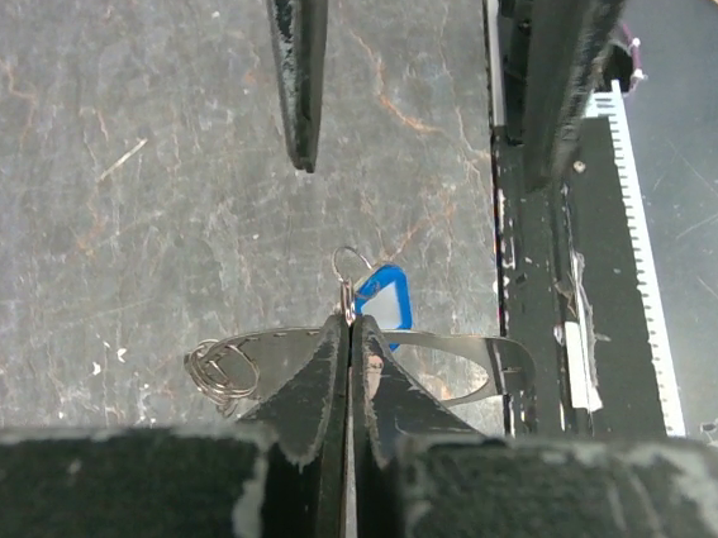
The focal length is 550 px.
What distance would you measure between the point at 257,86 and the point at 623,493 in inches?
24.84

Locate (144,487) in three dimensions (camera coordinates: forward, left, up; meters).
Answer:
(0.032, 0.012, -0.013)

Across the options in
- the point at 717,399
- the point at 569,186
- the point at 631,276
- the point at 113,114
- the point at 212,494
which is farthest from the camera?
the point at 113,114

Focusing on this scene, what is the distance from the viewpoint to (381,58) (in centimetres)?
60.9

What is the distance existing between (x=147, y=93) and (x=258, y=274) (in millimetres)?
282

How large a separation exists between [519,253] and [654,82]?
24.7 cm

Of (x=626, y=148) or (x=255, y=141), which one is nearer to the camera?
(x=626, y=148)

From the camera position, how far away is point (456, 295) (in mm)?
476

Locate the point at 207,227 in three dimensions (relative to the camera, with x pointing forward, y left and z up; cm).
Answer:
(53.4, 14.9, 4.1)

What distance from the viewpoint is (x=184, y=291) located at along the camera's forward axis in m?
0.506

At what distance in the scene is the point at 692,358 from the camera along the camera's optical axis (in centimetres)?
42.9

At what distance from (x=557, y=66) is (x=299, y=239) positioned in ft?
1.382

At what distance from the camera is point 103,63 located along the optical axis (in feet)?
2.143

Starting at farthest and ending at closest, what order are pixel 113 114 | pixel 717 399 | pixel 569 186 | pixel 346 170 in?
pixel 113 114
pixel 346 170
pixel 569 186
pixel 717 399

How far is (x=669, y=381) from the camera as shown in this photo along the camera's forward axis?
0.423 m

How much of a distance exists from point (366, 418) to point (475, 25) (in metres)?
0.627

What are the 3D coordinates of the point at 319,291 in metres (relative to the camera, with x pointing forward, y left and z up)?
(0.491, 0.035, -0.020)

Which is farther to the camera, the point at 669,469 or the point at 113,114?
the point at 113,114

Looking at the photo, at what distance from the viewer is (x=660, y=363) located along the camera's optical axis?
0.430 meters

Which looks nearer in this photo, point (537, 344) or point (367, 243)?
point (537, 344)

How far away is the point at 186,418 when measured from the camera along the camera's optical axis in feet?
1.488

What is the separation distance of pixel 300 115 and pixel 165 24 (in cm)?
66.3

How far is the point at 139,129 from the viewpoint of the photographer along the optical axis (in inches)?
23.64
